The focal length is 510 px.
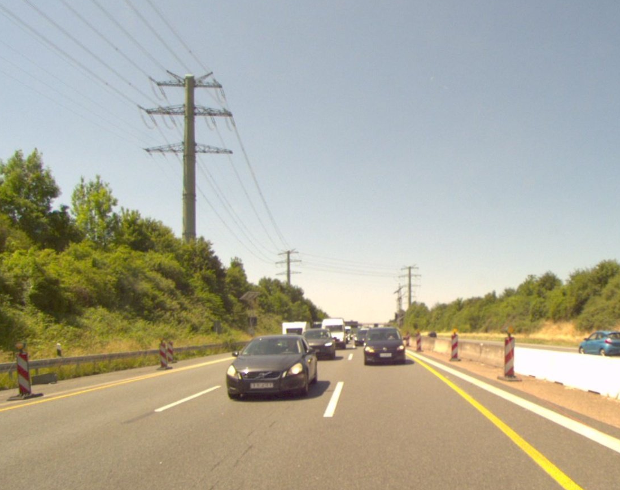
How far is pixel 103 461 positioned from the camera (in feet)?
23.1

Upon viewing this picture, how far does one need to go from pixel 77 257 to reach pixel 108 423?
3140 cm

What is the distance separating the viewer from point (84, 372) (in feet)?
72.0

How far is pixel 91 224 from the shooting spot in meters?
47.2

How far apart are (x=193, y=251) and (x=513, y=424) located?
65431 mm

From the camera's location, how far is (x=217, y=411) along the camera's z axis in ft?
35.8

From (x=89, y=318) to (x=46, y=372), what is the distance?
13.2m

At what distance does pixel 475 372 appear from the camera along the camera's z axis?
16.6m

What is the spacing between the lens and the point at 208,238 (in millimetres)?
73479

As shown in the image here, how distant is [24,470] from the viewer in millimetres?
6814

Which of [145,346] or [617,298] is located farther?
[617,298]

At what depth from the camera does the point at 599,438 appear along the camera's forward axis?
6.32 metres

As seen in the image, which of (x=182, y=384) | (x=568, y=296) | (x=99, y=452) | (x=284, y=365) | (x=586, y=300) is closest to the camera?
(x=99, y=452)

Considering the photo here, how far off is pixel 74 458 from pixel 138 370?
60.9ft

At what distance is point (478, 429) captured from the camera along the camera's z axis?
24.2ft

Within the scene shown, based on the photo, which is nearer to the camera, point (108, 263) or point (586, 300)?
point (108, 263)

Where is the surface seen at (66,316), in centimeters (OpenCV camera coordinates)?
(-1288, 419, 3037)

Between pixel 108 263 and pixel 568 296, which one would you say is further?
pixel 568 296

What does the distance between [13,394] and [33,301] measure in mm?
13154

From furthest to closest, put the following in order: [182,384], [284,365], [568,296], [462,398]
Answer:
[568,296] > [182,384] > [284,365] > [462,398]

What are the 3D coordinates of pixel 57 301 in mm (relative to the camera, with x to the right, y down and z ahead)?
(-13314, 3370, 30432)

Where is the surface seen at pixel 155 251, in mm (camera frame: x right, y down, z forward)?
(-15524, 1170, 57792)

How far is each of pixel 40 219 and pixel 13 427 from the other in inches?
1309
